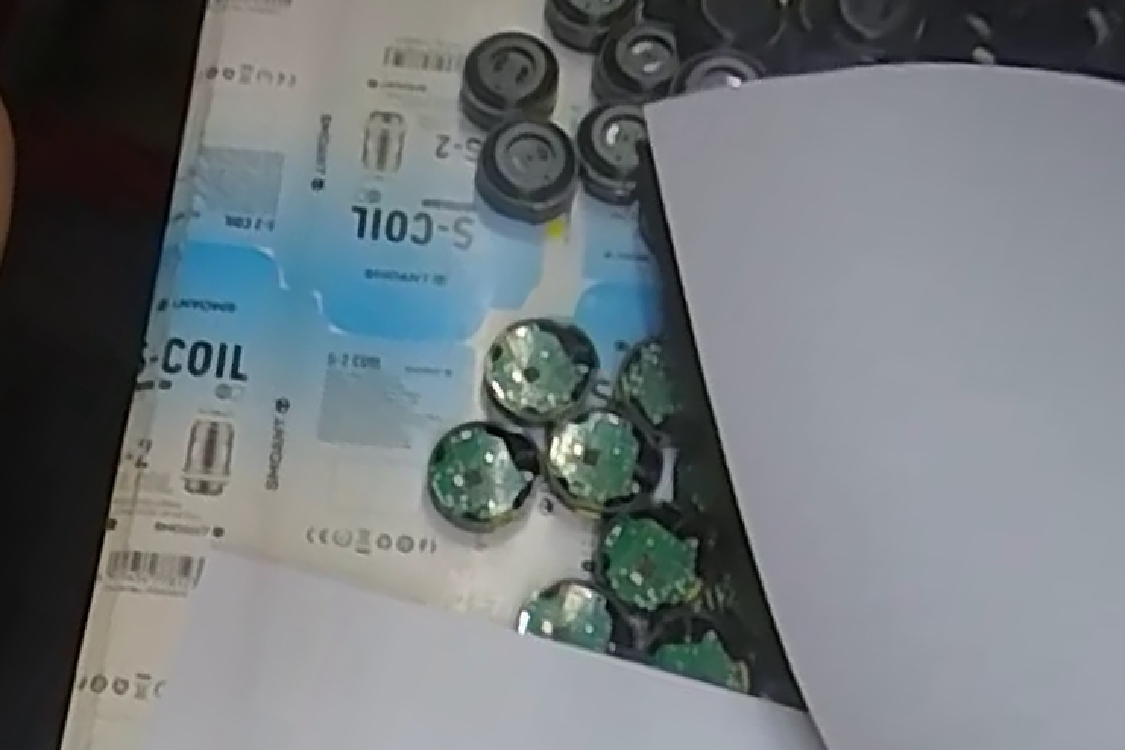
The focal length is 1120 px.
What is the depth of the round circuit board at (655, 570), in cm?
29.6
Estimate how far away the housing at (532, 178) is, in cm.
33.7
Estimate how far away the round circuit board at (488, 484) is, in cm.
30.6
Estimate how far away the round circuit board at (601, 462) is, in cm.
30.4
